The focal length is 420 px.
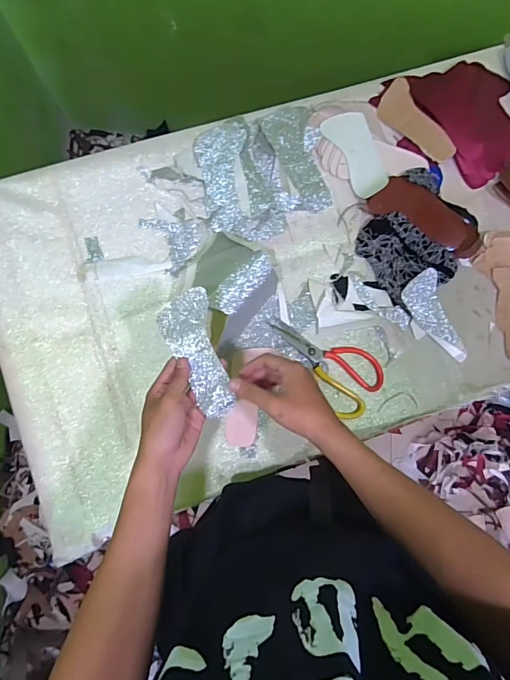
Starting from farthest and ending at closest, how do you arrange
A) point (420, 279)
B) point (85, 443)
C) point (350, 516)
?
point (420, 279)
point (85, 443)
point (350, 516)

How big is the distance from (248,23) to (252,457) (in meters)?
1.039

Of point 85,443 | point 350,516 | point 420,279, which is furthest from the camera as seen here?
point 420,279

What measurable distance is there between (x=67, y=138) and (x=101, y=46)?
41.1 cm

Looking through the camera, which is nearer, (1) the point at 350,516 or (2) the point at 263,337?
(1) the point at 350,516

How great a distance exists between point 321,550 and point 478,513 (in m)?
1.337

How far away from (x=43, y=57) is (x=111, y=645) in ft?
4.732

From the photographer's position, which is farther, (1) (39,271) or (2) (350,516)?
(1) (39,271)

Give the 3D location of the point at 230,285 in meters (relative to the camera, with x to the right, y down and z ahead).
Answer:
(-0.037, -0.081, 0.617)

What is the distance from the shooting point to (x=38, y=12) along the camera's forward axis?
105.4 cm

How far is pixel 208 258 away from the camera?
0.664 m

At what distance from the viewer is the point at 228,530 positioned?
488 mm

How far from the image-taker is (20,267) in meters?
0.669

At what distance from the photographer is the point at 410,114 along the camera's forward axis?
0.745 meters

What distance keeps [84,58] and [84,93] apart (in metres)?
0.144

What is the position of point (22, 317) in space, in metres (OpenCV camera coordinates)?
(-0.369, -0.036, 0.661)

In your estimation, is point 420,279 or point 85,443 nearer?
point 85,443

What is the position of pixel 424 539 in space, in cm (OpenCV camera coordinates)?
(16.4, 19.2, 40.2)

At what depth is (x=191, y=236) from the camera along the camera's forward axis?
70.7 cm

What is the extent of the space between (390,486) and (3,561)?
1291 mm

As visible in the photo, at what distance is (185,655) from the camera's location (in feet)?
0.991

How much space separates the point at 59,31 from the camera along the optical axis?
3.664ft

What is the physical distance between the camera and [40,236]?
0.683 m
